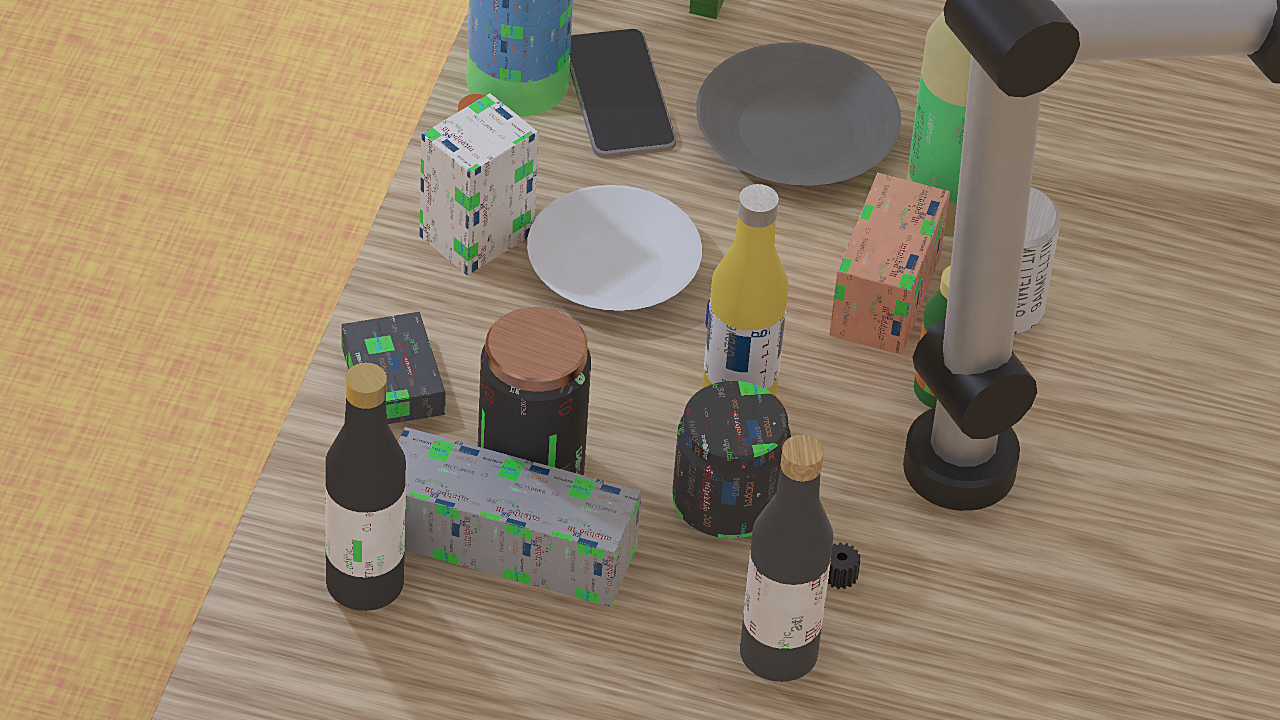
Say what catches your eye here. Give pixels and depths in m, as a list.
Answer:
- jar (728, 457): 3.221 m
- box (889, 263): 3.398 m

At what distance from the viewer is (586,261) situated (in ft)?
11.426

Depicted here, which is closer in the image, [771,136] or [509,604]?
[509,604]

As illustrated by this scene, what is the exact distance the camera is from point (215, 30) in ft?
15.322

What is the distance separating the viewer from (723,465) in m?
3.228

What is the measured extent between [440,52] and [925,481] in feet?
4.888

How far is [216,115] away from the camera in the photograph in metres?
4.579

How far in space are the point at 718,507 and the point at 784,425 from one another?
0.083 m

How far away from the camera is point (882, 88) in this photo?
3616mm

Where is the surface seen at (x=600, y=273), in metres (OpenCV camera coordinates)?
(-0.033, -0.071, 3.474)

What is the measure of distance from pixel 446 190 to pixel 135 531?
2.882 ft

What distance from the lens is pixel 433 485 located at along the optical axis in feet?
10.586

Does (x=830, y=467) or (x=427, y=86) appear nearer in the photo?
(x=830, y=467)

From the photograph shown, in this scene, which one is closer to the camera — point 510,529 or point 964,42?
point 964,42

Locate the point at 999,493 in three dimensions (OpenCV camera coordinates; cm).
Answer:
(28.3, 10.5, 331.9)

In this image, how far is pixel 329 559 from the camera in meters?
3.204

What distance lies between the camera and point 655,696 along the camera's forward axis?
318.2cm

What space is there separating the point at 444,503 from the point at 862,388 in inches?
15.38
